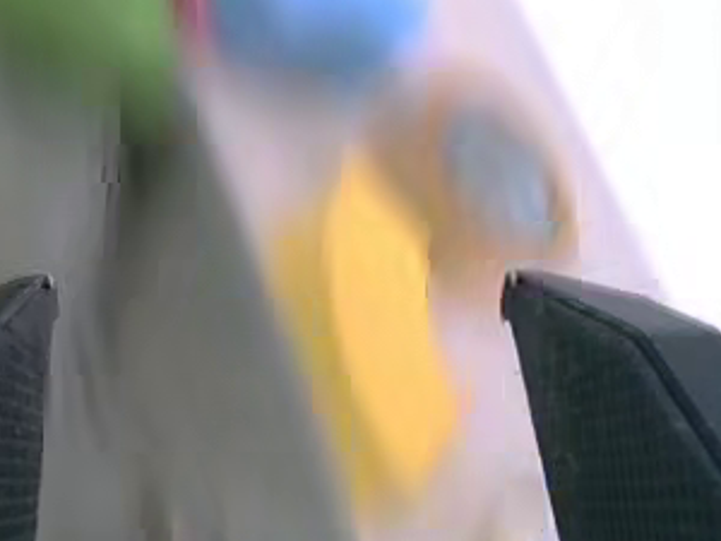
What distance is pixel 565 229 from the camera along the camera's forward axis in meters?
0.547

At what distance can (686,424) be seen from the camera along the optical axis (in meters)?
0.072

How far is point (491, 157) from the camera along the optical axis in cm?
47.1

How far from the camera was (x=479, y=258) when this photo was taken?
0.469 m

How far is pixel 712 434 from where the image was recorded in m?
0.069

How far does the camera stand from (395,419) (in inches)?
13.48

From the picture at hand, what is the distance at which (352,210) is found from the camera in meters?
0.382

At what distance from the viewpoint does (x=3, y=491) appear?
73 millimetres

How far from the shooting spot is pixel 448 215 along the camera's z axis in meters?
0.437
